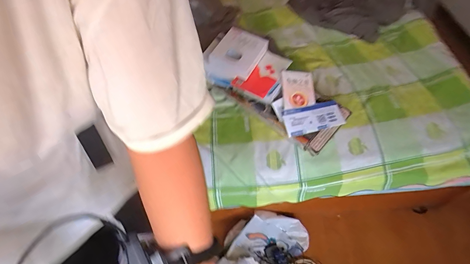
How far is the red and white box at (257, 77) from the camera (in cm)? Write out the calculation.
Edge pixels: (245, 92), (285, 57)
Real size ~ 19.6 cm
Size in pixels = sqrt((285 - 245)**2 + (92 - 57)**2) = 53 px
Focal length ~ 270 px
Depth = focal length * real size / size in pixels = 270 * 19.6 / 53 = 99.8 cm
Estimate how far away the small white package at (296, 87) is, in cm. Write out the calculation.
Edge pixels: (298, 71), (298, 108)
Real size ~ 13.2 cm
Size in pixels = 108 - 71 = 37 px
Depth = focal length * real size / size in pixels = 270 * 13.2 / 37 = 96.3 cm
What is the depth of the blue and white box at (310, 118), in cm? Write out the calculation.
Edge pixels: (284, 124), (341, 112)
Real size ~ 20.2 cm
Size in pixels = sqrt((341 - 284)**2 + (124 - 112)**2) = 58 px
Depth = focal length * real size / size in pixels = 270 * 20.2 / 58 = 94.0 cm
